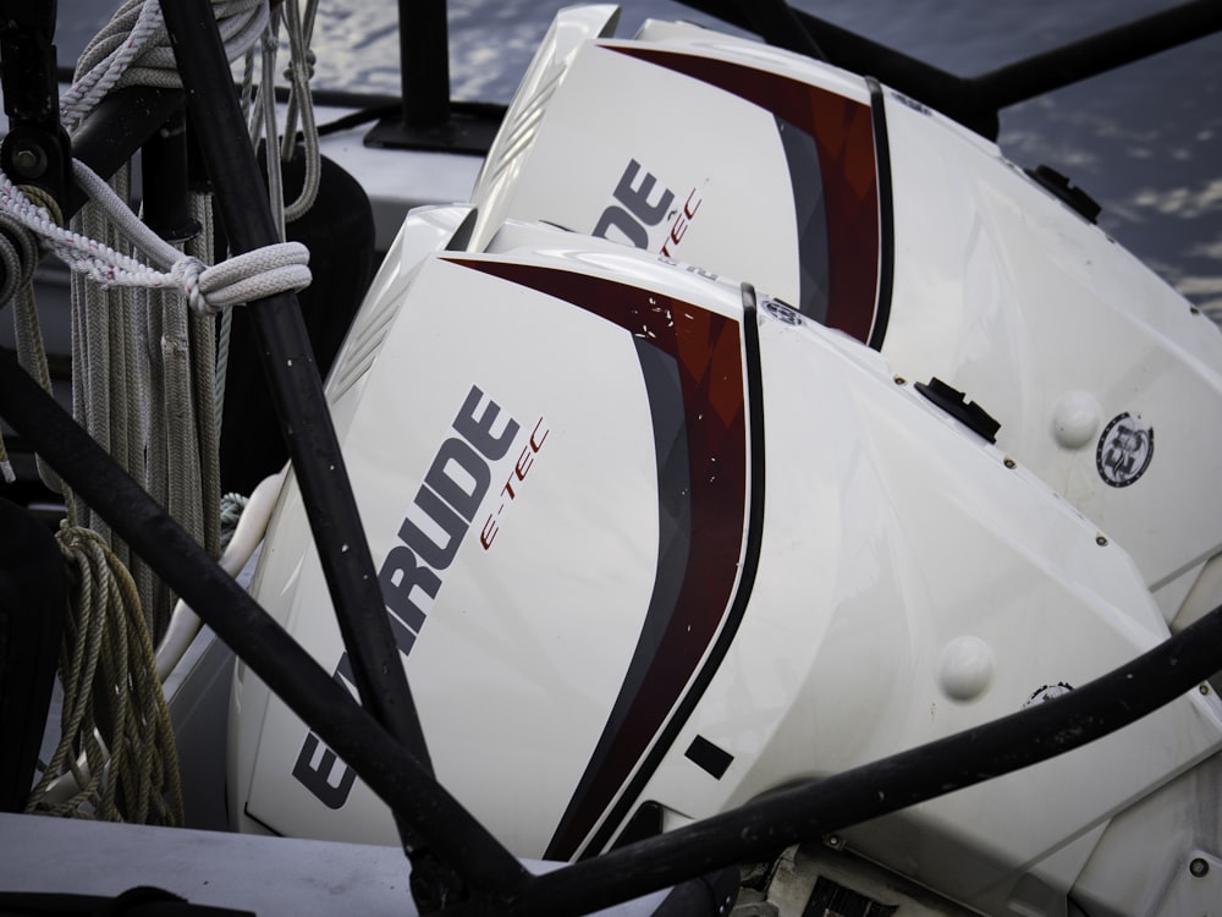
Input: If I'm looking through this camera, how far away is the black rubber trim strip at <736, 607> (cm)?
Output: Approximately 205.3 cm
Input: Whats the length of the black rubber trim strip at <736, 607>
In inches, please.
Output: Approximately 21.5 in
